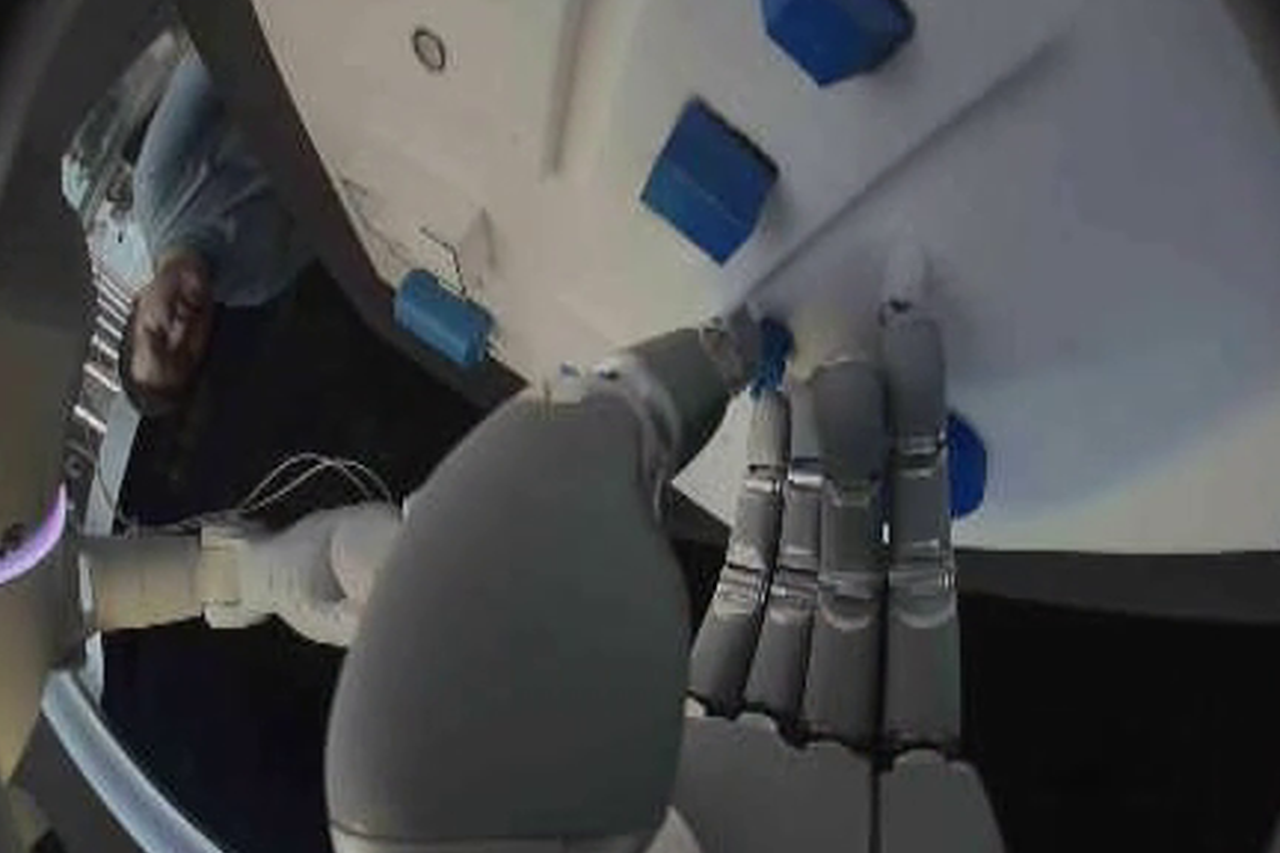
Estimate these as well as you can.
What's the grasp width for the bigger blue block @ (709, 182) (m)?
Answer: 0.020 meters
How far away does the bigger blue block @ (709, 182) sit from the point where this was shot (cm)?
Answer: 6.5 centimeters
